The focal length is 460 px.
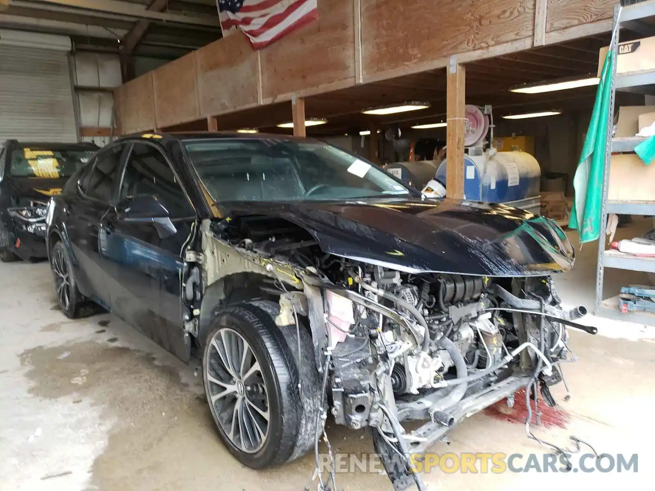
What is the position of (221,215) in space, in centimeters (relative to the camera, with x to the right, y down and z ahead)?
(-52, -15, 228)

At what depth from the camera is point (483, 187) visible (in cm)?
669

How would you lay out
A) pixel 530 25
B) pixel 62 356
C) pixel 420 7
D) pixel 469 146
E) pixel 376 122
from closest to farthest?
pixel 62 356 < pixel 530 25 < pixel 420 7 < pixel 469 146 < pixel 376 122

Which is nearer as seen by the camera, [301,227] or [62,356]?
[301,227]

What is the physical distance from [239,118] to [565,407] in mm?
8079

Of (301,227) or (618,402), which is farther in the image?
(618,402)

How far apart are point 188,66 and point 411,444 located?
870 cm

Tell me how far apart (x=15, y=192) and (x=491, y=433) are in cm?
673

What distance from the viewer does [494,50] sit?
170 inches

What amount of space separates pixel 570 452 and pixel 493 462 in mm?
378

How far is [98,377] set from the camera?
9.87 ft

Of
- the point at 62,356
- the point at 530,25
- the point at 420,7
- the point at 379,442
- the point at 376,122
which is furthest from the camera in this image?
the point at 376,122

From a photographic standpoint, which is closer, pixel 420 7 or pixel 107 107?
pixel 420 7

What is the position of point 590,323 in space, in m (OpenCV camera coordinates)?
(2.16, 0.64, 3.82)

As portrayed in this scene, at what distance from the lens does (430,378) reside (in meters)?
1.89

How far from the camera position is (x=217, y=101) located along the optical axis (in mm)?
7992

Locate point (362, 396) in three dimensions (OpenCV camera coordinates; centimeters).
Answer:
(13, 55, 170)

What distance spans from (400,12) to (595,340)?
3745 mm

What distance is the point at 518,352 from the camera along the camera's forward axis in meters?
2.23

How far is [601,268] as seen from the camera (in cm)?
393

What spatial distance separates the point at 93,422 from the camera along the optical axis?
247 cm

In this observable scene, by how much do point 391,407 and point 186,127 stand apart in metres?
10.2

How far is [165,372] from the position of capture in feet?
10.1
